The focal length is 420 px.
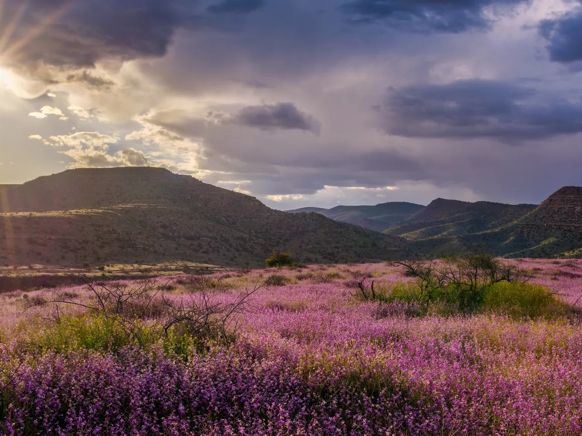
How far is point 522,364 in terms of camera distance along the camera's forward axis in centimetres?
441

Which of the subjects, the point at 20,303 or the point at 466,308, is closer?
the point at 466,308

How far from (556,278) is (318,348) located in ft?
52.1

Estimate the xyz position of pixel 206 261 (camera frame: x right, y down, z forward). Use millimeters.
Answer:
(-11764, 6162, 57653)

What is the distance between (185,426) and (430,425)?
1.92 metres

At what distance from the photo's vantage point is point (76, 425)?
3223 millimetres

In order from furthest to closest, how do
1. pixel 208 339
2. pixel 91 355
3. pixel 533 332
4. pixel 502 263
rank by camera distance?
pixel 502 263 → pixel 533 332 → pixel 208 339 → pixel 91 355

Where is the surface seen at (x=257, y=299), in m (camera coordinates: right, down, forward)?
(-0.81, 2.02, 10.12)

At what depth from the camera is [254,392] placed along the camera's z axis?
3.60 metres

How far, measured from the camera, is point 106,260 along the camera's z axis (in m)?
47.4

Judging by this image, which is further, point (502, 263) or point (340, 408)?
point (502, 263)

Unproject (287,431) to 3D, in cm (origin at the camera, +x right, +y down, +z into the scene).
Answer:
(-2, 157, 295)

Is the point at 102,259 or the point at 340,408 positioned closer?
the point at 340,408

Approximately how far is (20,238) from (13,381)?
2002 inches

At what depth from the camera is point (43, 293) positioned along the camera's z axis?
14.5m

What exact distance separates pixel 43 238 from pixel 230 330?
5021cm

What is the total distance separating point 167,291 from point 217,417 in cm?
1076

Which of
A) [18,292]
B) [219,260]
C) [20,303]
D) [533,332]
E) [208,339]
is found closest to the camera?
[208,339]

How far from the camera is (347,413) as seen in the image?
11.1ft

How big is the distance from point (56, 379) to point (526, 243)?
87837 mm

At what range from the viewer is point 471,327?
246 inches

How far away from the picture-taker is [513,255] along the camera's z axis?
67340 millimetres

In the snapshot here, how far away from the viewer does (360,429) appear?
10.6 ft
